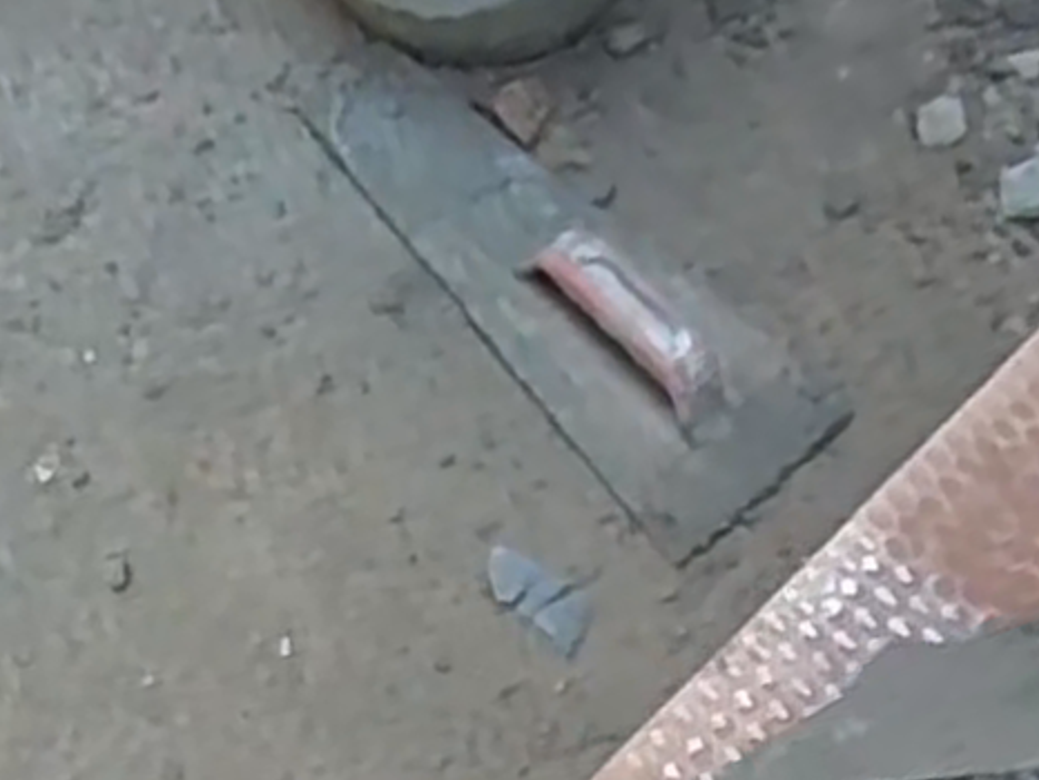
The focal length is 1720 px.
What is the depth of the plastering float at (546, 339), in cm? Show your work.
Endpoints: (366, 60), (761, 501)
True span: about 26.4 cm
Span in pixels = sqrt((761 - 366)^2 + (501 - 60)^2) = 592 px
Depth = focal length * true span / span in pixels = 1720 * 26.4 / 592 = 76.7 cm
